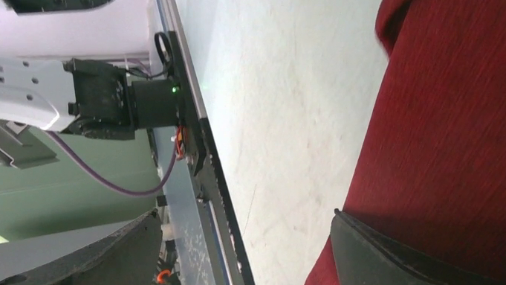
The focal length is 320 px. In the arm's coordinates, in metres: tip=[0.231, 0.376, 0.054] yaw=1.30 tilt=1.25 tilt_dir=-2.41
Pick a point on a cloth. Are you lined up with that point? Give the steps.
Cloth: pixel (455, 187)
Spot straight below the gripper: (326, 200)
Error right in the image ~ 0.069 m
Error up in the image ~ 0.034 m
Image right, in the arm's axes = (cos(yaw), sin(yaw)) = (cos(1.30), sin(1.30)) = (0.267, 0.964)
Image up, in the arm's axes = (-sin(yaw), cos(yaw)) = (-0.964, 0.267)
Move = error right * image right + error up * image up = 0.069 * (0.267, 0.964) + 0.034 * (-0.964, 0.267) = (-0.014, 0.076) m
Target = tip + move = (0.231, 0.376) + (-0.014, 0.076) = (0.217, 0.452) m
Distance to move = sqrt((-0.014)**2 + 0.076**2) = 0.077 m
Lined up (within 0.02 m)? 0.077 >= 0.02, so no
